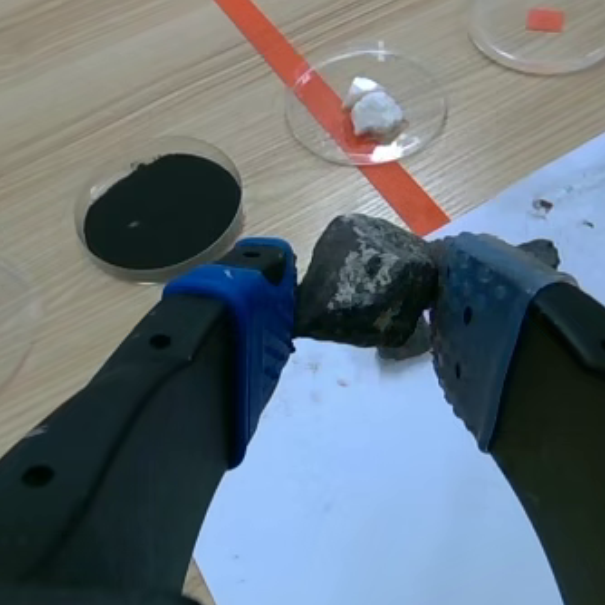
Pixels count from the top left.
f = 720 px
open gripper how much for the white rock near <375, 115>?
About 0.028 m

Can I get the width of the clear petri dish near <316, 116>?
About 0.090 m

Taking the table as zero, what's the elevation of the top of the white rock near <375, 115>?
About 0.015 m

